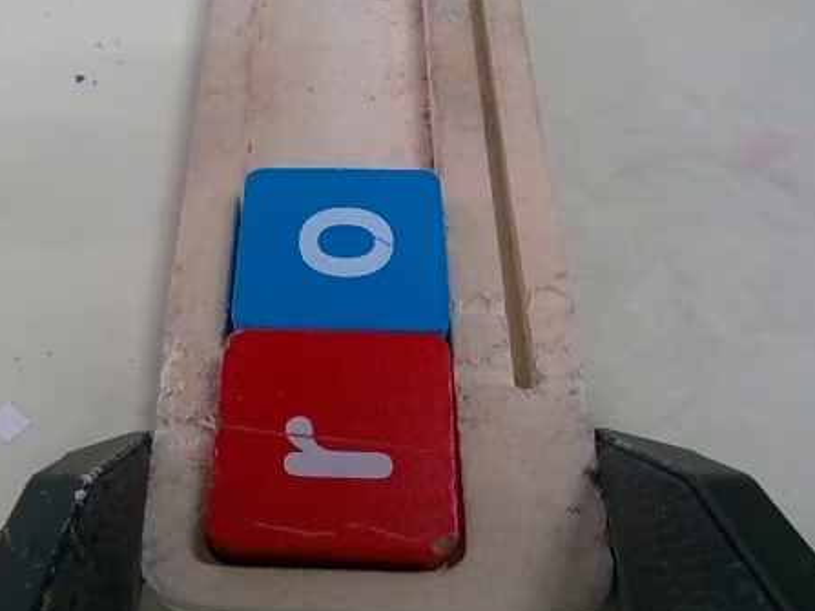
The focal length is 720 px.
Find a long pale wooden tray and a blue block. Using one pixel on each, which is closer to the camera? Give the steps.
Long pale wooden tray: at (341, 64), depth ≈ 14.1 cm
Blue block: at (341, 247), depth ≈ 11.0 cm
Comparison: 11.0 < 14.1
Closer: blue block
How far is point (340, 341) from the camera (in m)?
0.101
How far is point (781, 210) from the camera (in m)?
0.131
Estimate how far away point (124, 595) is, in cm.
8.2
